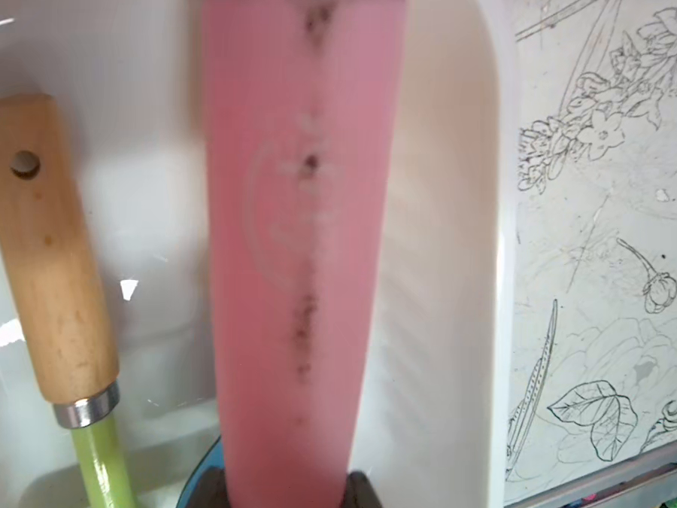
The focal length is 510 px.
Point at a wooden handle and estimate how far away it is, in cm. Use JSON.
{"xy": [16, 136], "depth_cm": 12.7}
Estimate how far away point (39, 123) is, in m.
0.13
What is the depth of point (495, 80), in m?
0.11
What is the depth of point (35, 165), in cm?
12.9
